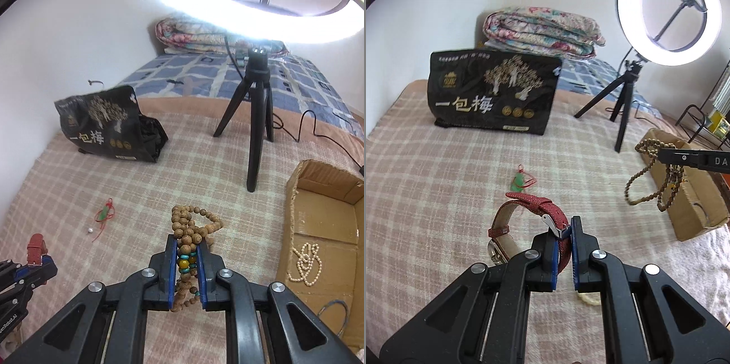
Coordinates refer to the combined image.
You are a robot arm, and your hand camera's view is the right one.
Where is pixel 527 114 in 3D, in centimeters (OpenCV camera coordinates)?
(-3.6, -11.7, 28.3)

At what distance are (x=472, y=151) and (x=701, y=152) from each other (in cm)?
30.7

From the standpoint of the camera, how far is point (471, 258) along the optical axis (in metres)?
0.173

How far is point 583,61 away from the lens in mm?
926

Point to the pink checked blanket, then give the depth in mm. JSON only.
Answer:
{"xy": [424, 179], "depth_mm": 212}

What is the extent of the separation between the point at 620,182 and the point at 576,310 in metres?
0.229

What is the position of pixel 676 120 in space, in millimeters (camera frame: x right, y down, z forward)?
(1686, -812, 1709)

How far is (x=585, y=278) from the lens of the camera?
66mm

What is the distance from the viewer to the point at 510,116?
285 millimetres

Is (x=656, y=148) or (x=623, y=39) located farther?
(x=623, y=39)

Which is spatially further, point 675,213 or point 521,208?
point 675,213

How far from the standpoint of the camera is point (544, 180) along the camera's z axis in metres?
0.263

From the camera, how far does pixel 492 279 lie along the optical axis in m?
0.065

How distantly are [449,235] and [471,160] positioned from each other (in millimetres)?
123

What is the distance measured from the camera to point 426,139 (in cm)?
25.6

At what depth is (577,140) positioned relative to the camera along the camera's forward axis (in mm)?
341

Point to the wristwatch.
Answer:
(532, 215)

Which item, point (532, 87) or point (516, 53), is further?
point (532, 87)

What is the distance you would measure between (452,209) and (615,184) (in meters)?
0.262
